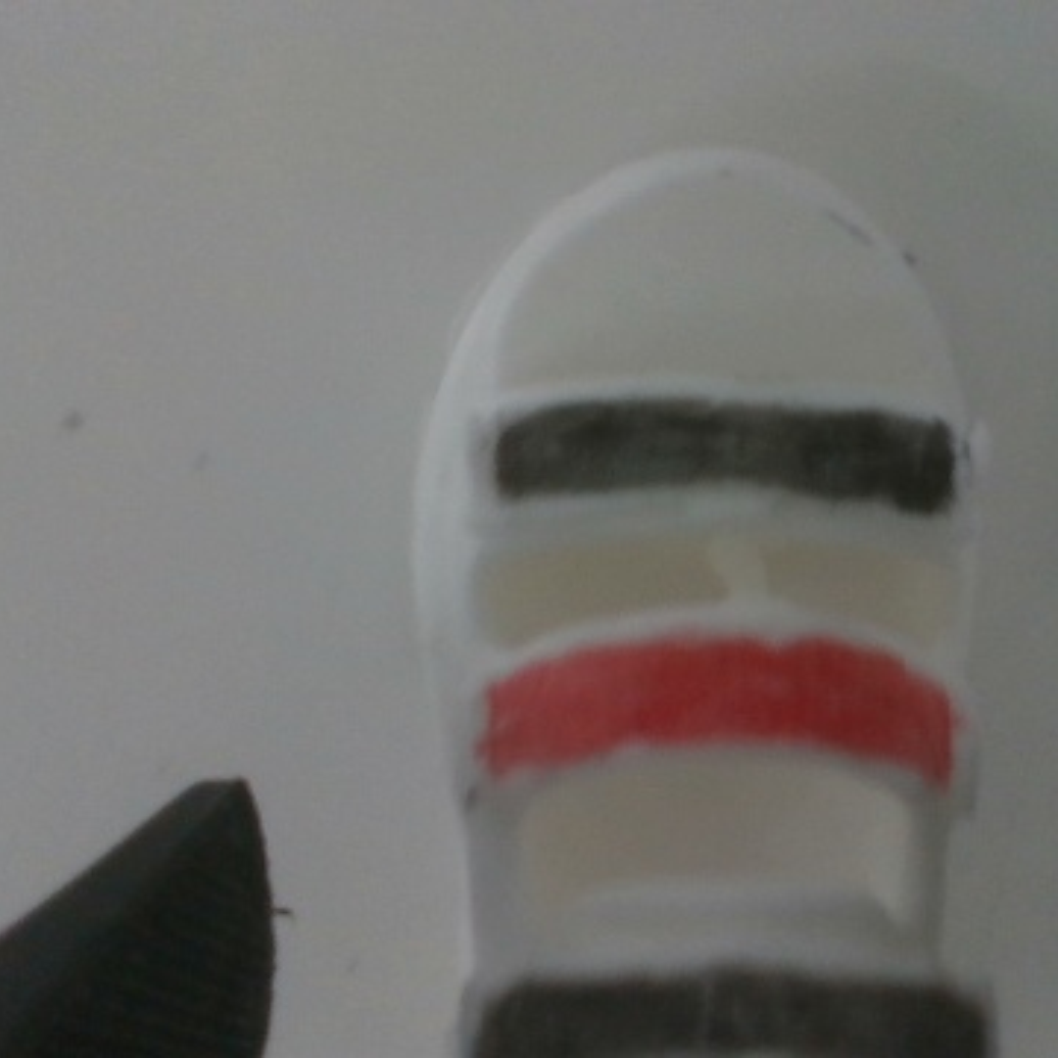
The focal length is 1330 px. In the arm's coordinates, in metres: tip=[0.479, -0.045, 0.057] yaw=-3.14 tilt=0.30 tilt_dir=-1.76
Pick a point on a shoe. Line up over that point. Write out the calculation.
Shoe: pixel (712, 706)
Where the gripper would land: (697, 855)
Gap right in the image ≈ 0.000 m
Gap up in the image ≈ 0.016 m
Image right, in the arm's axes = (cos(yaw), sin(yaw)) = (cos(-3.14), sin(-3.14)) = (-1.000, -0.002)
Image up, in the arm's axes = (-sin(yaw), cos(yaw)) = (0.002, -1.000)
Move = gap right × image right + gap up × image up = 0.000 × (-1.000, -0.002) + 0.016 × (0.002, -1.000) = (0.000, -0.016) m
New position = tip + move = (0.479, -0.045) + (0.000, -0.016) = (0.479, -0.061) m
Length of the move = √(0.000² + (-0.016)²) = 0.016 m
Already lined up (within 0.02 m)? 0.016 < 0.02, so yes
